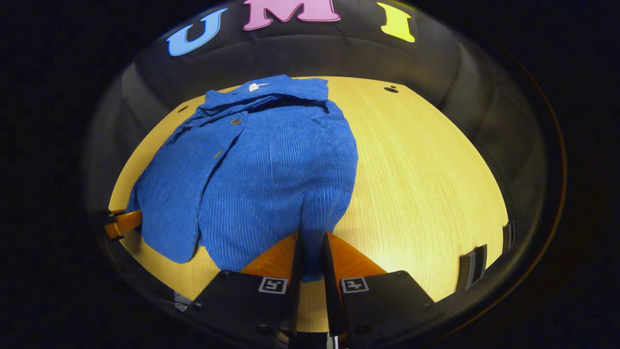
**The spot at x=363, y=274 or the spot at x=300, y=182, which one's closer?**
The spot at x=363, y=274

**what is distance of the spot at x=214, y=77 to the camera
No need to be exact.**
44 centimeters

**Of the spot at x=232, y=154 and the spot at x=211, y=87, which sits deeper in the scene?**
The spot at x=211, y=87

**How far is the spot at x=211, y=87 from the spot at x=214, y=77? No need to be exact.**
7 centimeters

